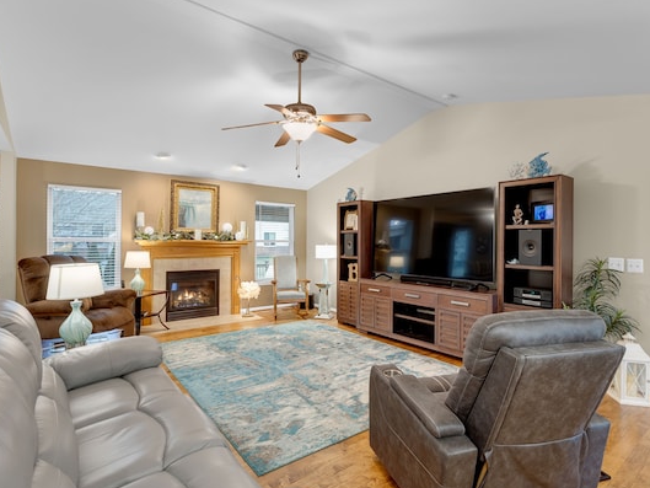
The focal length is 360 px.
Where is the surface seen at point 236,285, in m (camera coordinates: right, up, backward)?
(-1.58, -0.75, -6.46)

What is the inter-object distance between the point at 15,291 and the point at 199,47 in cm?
402

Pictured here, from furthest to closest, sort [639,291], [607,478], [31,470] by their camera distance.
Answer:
[639,291] > [607,478] > [31,470]

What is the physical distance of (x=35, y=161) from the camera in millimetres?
4891

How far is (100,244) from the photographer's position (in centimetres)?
542

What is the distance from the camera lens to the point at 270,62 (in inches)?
129

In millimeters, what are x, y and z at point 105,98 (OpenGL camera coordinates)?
(-2236, 1473, -3691)

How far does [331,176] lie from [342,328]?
112 inches

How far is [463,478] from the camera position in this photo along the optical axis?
1.46m

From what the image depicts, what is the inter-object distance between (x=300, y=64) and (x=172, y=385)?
2.76 meters

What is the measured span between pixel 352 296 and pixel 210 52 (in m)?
3.74

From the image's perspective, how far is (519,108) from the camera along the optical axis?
393 cm

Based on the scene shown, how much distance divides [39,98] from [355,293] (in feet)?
14.4

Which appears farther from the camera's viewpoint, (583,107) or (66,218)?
(66,218)

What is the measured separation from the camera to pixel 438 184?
15.8ft

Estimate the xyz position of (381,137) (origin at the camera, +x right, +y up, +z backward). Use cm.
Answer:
(84, 158, -532)

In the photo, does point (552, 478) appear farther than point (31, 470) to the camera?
Yes

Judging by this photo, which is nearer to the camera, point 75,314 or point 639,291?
point 75,314

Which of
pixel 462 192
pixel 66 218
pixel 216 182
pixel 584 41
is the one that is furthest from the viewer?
pixel 216 182

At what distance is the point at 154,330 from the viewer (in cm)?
530

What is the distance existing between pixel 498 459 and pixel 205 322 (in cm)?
503

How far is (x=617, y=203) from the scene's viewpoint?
324cm

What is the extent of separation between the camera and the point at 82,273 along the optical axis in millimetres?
2431
